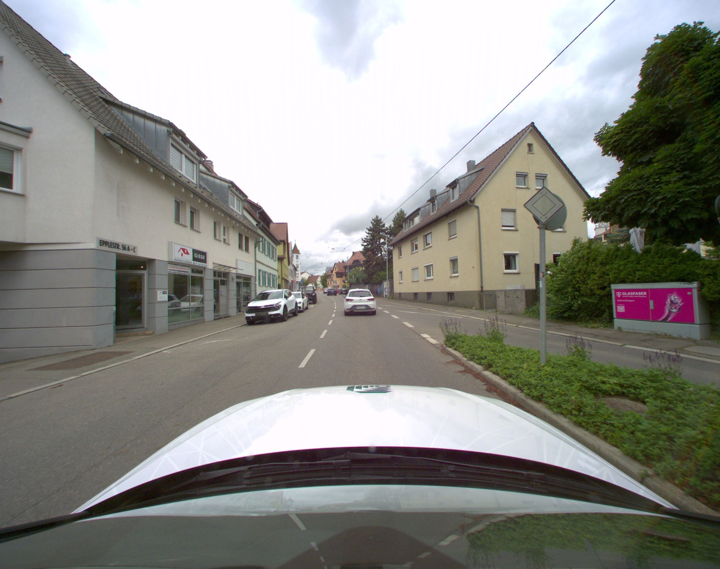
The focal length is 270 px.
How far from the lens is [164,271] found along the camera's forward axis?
10.8 m

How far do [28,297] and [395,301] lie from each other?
83.9ft

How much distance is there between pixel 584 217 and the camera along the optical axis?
414 inches

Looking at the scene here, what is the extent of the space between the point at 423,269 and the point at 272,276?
614 inches

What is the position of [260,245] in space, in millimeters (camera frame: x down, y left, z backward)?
(-3263, 9281, -23986)

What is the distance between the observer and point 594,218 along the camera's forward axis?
32.5 ft

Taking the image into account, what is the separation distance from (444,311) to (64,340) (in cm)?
1662

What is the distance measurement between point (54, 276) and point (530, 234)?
22853 mm

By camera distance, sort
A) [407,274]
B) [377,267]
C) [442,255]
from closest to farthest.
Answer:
[442,255] → [407,274] → [377,267]

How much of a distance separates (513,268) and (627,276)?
9753mm

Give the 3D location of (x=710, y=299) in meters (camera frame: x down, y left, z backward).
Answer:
(0.43, -8.96, -6.97)

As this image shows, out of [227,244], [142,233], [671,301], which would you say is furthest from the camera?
[227,244]

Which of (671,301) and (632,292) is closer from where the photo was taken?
(671,301)

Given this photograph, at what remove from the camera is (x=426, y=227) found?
24429 mm

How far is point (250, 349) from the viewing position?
7057 mm

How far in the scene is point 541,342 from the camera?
725 cm

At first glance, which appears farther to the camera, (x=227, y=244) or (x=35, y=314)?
(x=227, y=244)

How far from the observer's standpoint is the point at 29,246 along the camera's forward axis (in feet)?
25.8

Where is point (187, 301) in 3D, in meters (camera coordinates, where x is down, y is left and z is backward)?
(0.98, 9.50, -14.43)

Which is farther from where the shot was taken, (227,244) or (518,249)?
(518,249)

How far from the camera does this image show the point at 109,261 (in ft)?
27.4

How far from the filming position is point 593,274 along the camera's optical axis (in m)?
9.86

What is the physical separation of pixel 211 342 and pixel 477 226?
15.9 meters
